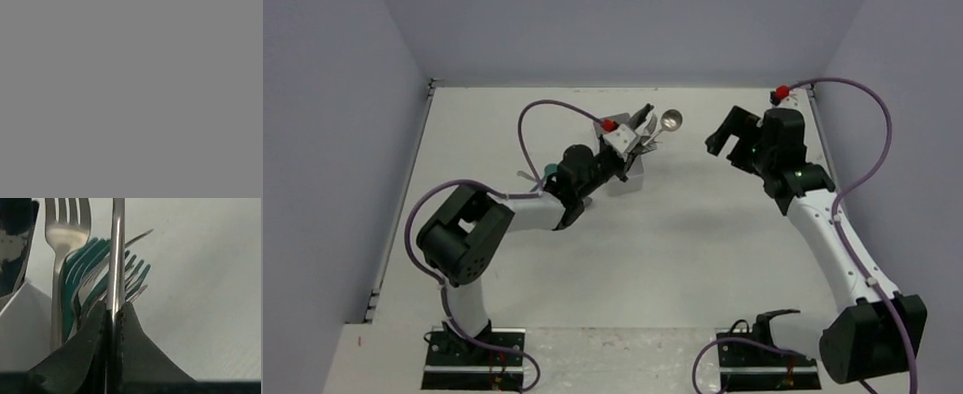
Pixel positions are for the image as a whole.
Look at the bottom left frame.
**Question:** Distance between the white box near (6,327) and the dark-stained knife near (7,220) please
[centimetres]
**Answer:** 6.0

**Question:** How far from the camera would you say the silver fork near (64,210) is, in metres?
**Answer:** 0.187

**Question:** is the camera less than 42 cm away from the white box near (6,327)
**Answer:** yep

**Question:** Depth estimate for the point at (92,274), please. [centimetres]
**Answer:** 19.3

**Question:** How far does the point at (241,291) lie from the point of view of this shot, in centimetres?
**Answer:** 32.7

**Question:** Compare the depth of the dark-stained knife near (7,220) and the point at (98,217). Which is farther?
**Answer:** point at (98,217)

